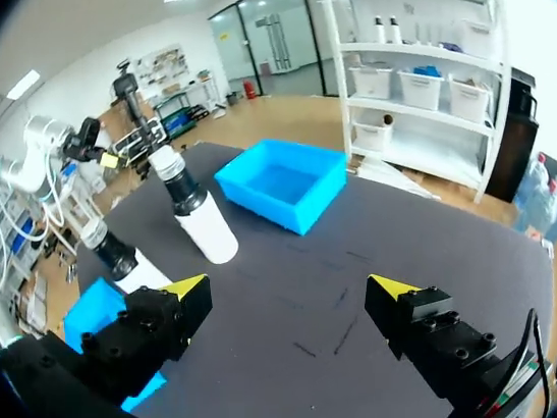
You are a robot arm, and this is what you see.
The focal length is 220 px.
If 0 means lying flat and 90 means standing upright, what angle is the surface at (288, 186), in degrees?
Roughly 3 deg
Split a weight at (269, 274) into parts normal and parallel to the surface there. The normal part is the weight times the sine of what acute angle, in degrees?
Roughly 90 deg
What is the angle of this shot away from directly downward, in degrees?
Roughly 48 deg
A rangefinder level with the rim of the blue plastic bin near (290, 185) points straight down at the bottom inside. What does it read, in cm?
Roughly 6.9 cm
